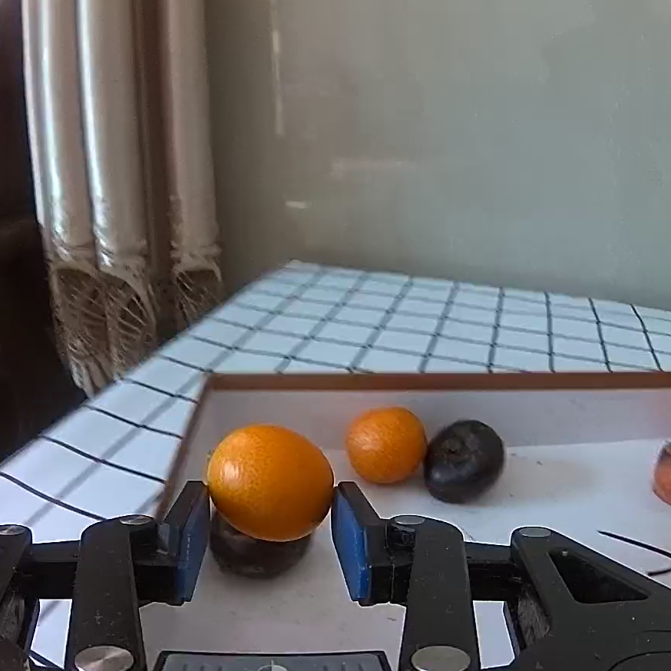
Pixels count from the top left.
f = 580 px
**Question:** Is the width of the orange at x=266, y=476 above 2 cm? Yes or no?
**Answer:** yes

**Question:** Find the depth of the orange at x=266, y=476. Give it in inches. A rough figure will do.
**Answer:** around 6 in

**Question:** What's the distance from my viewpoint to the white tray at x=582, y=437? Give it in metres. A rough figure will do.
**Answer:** around 0.30 m

